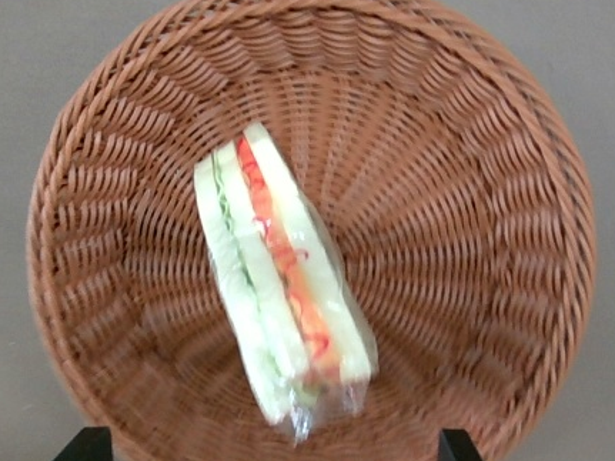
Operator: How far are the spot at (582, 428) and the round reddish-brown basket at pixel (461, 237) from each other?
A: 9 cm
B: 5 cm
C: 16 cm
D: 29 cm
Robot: C
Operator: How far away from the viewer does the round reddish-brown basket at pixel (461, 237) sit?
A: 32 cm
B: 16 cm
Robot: A
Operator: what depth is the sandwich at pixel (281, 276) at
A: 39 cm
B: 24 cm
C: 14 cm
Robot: B
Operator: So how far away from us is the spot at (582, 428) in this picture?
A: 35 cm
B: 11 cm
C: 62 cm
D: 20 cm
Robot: A
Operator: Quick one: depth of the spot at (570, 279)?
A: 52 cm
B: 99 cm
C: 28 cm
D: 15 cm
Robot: C
